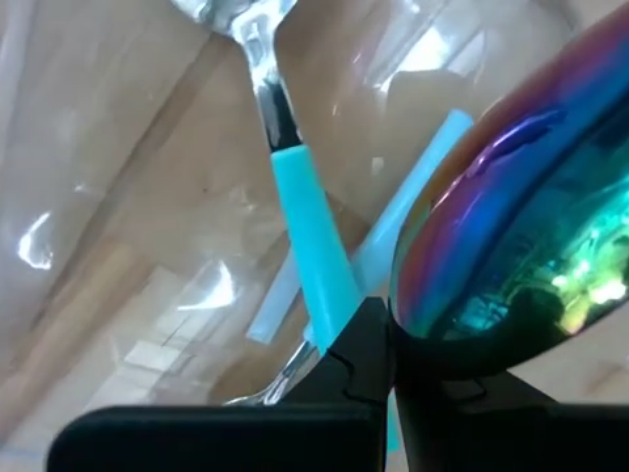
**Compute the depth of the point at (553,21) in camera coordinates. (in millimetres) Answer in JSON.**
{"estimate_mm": 116}

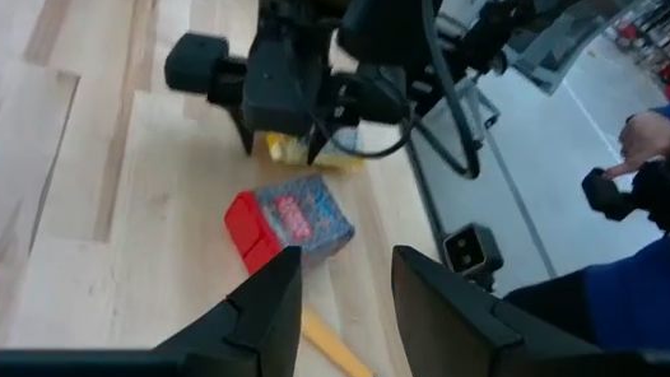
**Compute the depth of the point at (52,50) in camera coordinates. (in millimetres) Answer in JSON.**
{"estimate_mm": 339}

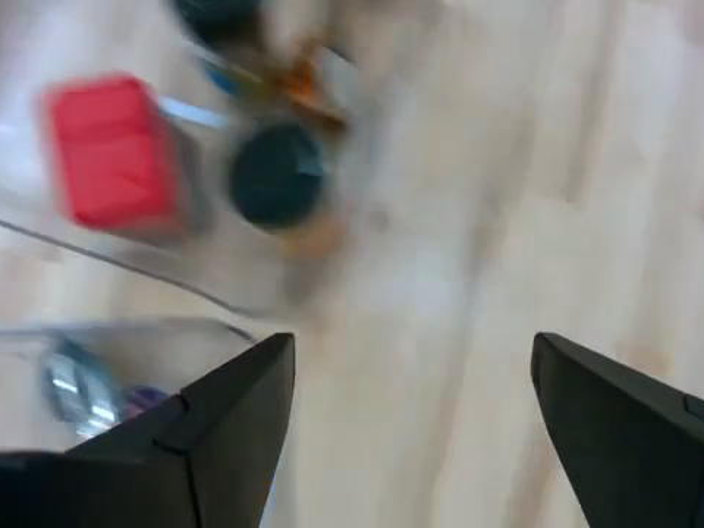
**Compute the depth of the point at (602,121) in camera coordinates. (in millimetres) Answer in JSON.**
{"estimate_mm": 314}

